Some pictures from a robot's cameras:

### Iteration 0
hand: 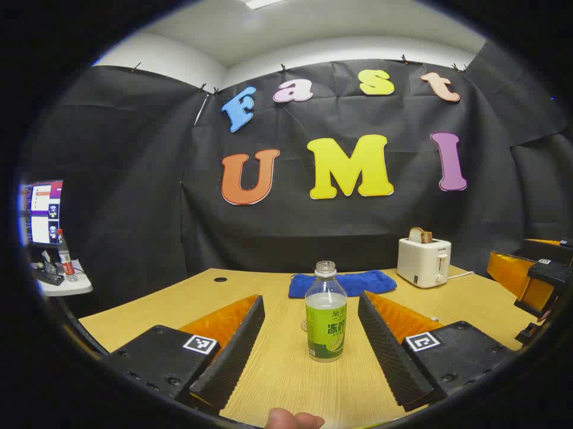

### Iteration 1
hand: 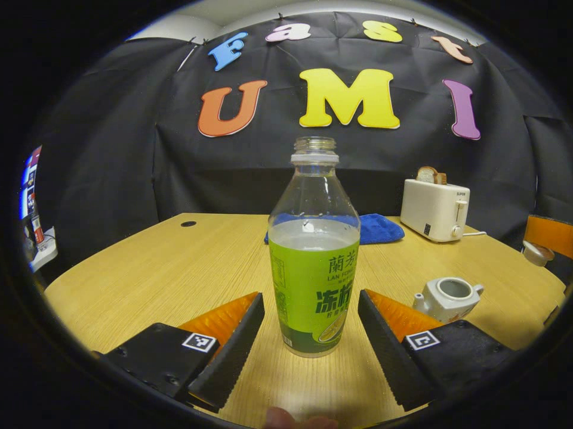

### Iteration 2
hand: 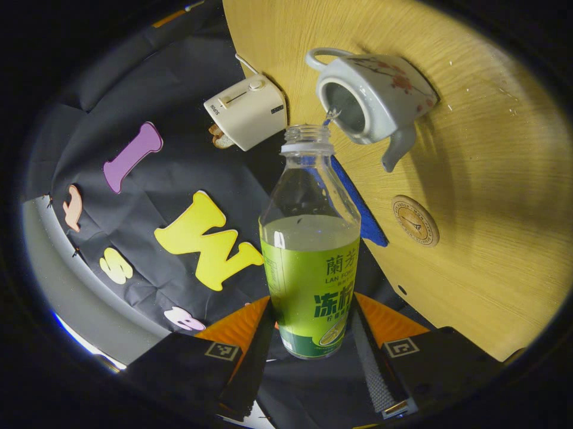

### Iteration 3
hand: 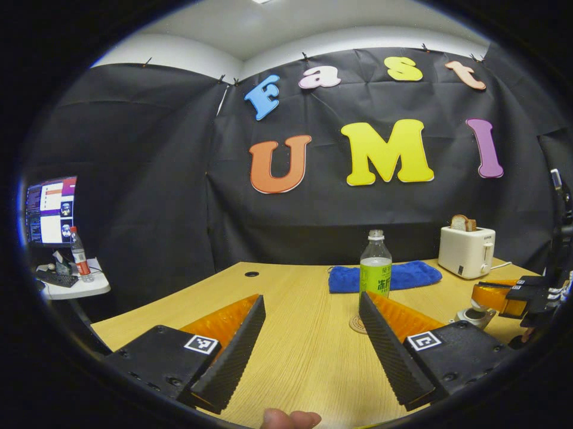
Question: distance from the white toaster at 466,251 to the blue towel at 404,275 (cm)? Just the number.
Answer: 20.3

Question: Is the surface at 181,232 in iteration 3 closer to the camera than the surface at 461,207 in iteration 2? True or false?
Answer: false

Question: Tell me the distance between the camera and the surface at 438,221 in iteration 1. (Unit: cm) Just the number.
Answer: 33.5

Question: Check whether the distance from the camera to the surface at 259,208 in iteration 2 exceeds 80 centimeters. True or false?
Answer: false

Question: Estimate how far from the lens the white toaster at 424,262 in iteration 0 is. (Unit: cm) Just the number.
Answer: 42.1

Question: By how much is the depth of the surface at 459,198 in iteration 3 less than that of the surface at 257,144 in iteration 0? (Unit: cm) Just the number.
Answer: 37.9

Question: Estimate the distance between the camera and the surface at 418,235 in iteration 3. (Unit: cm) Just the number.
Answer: 56.3

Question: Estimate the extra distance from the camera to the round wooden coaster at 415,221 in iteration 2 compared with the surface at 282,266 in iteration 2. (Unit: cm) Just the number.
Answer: 14.1

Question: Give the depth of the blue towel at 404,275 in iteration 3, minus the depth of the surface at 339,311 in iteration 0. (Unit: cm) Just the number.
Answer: 23.1

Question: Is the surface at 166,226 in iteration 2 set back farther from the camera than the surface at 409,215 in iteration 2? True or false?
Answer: true

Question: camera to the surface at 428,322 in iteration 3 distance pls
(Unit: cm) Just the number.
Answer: 6.7

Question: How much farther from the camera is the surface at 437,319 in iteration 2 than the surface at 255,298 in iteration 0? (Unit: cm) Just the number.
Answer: 21.6

